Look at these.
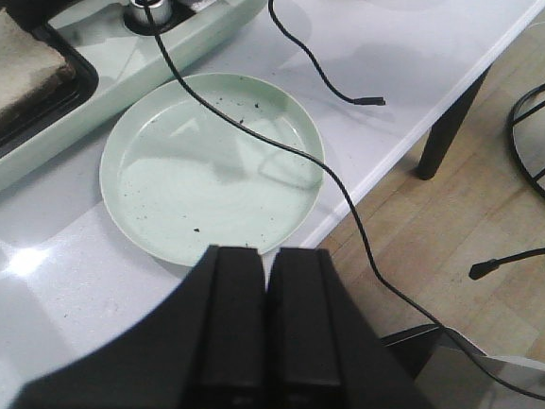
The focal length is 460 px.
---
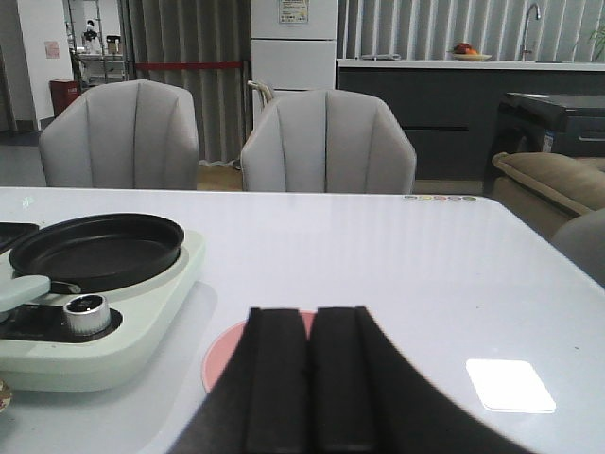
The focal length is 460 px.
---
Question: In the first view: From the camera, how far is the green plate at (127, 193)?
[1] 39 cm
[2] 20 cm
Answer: [1] 39 cm

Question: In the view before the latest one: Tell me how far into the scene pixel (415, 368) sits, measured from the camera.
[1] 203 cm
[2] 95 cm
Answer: [2] 95 cm

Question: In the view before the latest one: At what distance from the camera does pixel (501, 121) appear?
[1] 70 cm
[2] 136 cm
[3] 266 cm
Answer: [2] 136 cm

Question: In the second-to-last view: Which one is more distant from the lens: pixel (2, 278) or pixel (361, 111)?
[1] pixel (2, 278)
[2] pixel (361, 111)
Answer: [2] pixel (361, 111)

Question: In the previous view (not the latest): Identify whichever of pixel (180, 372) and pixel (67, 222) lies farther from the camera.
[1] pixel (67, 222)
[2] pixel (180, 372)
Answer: [1] pixel (67, 222)

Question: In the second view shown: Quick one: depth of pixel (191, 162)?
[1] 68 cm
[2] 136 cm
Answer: [2] 136 cm

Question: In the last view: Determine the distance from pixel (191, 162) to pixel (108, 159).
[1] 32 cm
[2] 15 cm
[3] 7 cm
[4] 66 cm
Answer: [1] 32 cm

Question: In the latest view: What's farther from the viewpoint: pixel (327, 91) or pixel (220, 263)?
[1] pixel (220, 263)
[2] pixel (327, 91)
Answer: [2] pixel (327, 91)

